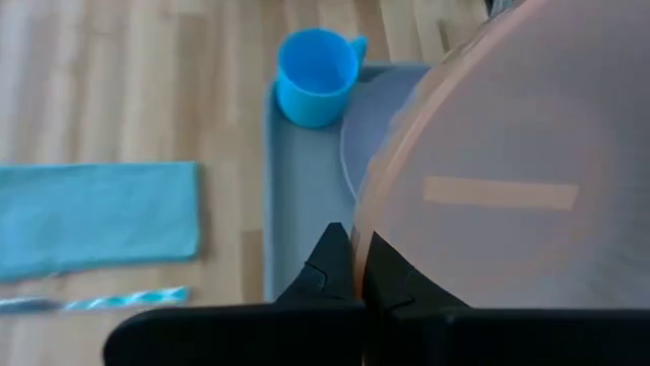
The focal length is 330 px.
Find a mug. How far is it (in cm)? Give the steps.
Location: (319, 59)
Endpoints: (308, 127), (326, 29)
Apparent size = sqrt((326 - 308)^2 + (127 - 29)^2) = 100 px
Physical size ≈ 11.5 cm
Distance from the camera = focal length * physical size / apparent size = 330 * 11.5 / 100 = 38.0 cm
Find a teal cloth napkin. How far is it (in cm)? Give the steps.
Location: (93, 215)
Endpoints: (97, 165), (99, 266)
Apparent size = sqrt((99 - 97)^2 + (266 - 165)^2) = 101 px
Physical size ≈ 11.6 cm
Distance from the camera = focal length * physical size / apparent size = 330 * 11.6 / 101 = 37.9 cm
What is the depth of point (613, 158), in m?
0.134
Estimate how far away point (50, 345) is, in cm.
32.4
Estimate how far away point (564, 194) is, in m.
0.137
